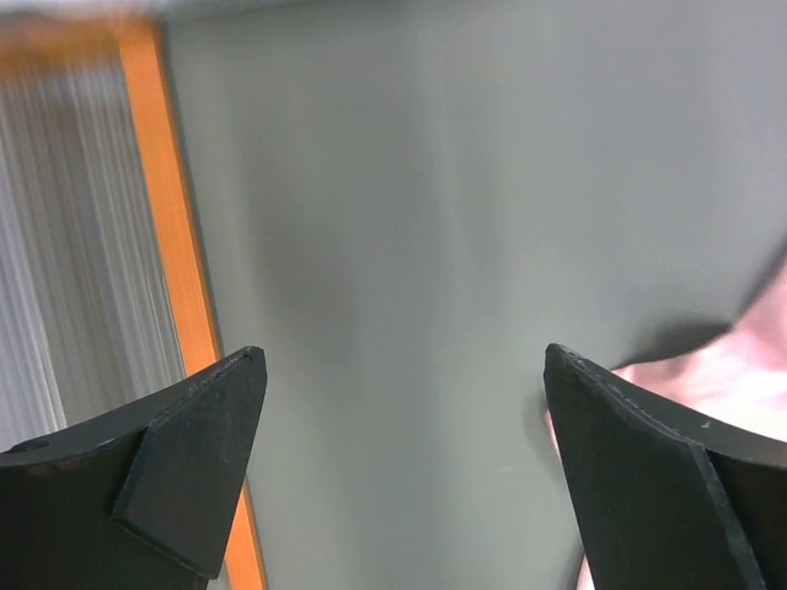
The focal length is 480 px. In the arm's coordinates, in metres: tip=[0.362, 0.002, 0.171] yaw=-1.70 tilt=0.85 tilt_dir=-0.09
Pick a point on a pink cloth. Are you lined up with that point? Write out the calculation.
Pink cloth: at (731, 380)
Going straight down, the gripper lands at: (416, 322)
Error right in the image ≈ 0.171 m
Error up in the image ≈ -0.028 m
Image right, in the arm's axes = (cos(yaw), sin(yaw)) = (cos(-1.70), sin(-1.70)) = (-0.129, -0.992)
Image up, in the arm's axes = (-sin(yaw), cos(yaw)) = (0.992, -0.129)
Move = error right · image right + error up · image up = 0.171 · (-0.129, -0.992) + (-0.028) · (0.992, -0.129) = (-0.050, -0.166) m
Target = tip + move = (0.362, 0.002) + (-0.050, -0.166) = (0.312, -0.164) m
Distance to move = √((-0.050)² + (-0.166)²) = 0.173 m
Lined up (within 0.02 m)? 0.173 ≥ 0.02, so no
